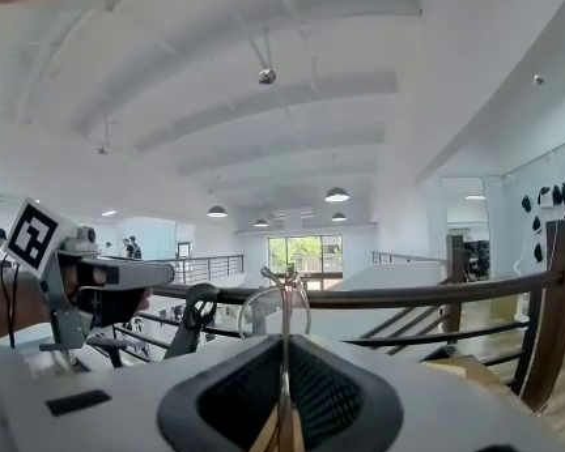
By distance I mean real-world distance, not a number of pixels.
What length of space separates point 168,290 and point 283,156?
4072 mm

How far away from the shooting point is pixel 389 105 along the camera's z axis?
2887 mm

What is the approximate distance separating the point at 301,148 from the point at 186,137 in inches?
97.15

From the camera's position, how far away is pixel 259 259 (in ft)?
18.848

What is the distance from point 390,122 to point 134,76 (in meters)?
4.263

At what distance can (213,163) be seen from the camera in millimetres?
4667

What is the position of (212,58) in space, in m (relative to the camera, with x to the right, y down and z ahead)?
(-0.874, -2.061, 1.959)

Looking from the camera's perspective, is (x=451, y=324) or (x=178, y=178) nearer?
(x=451, y=324)

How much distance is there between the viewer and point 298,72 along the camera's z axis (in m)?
2.449

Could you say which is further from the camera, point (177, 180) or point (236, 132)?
point (177, 180)

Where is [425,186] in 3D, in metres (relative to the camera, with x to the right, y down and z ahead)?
(2.286, -0.660, 2.710)

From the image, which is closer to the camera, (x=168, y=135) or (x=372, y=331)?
(x=372, y=331)

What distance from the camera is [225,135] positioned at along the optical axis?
3.765m

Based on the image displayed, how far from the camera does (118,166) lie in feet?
13.152

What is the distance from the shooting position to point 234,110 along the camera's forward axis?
3151 millimetres

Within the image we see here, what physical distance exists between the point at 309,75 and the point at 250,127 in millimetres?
1494

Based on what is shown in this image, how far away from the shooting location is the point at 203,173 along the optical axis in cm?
496.0
